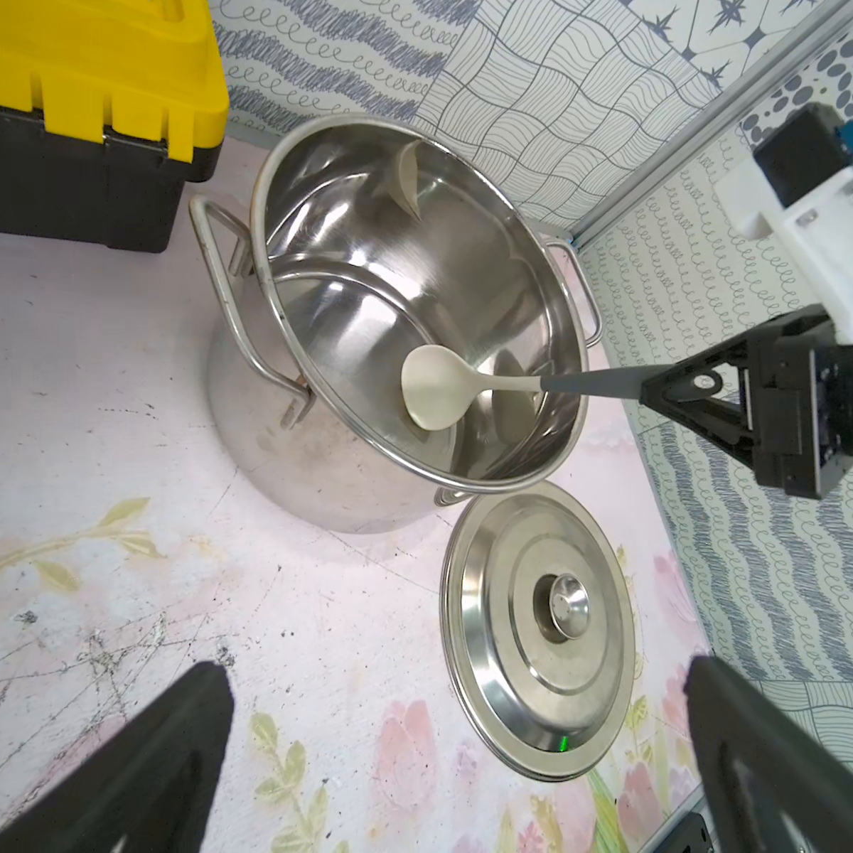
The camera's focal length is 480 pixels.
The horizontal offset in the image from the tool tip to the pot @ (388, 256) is 2.6 inches left.
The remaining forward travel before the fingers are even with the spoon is 14.4 inches.
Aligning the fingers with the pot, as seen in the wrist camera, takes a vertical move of 0.3 inches up.
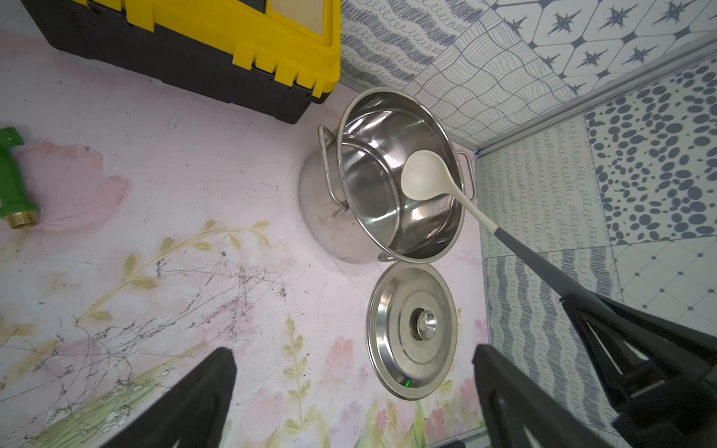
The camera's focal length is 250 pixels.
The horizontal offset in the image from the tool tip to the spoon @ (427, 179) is 4.4 inches right.
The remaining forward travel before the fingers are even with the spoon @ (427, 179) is 12.0 inches.
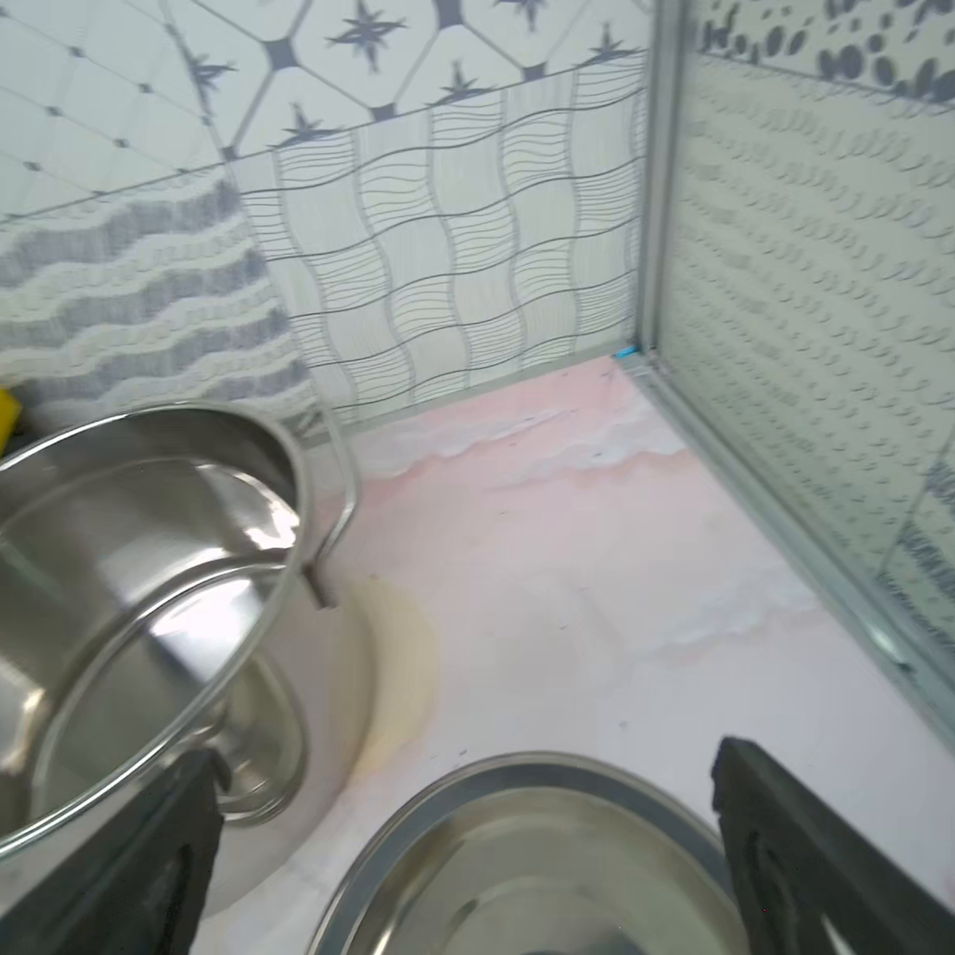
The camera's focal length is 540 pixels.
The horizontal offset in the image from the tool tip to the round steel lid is 1.6 inches right.
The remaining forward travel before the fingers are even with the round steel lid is 4.4 inches.
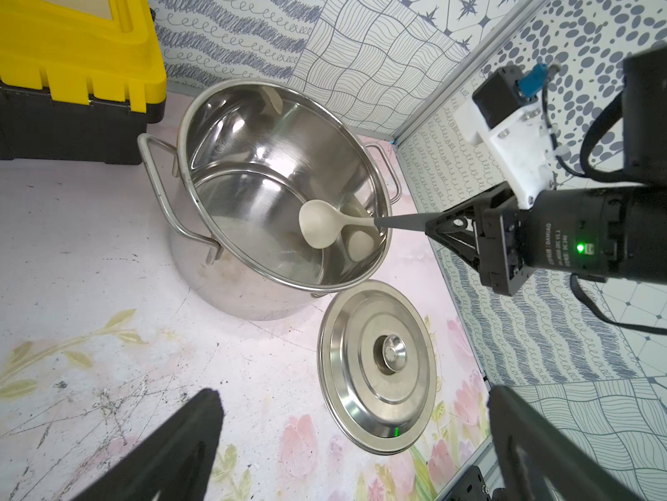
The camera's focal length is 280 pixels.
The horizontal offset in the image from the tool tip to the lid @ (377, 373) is 1.6 inches right.
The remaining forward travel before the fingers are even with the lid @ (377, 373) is 10.4 inches.
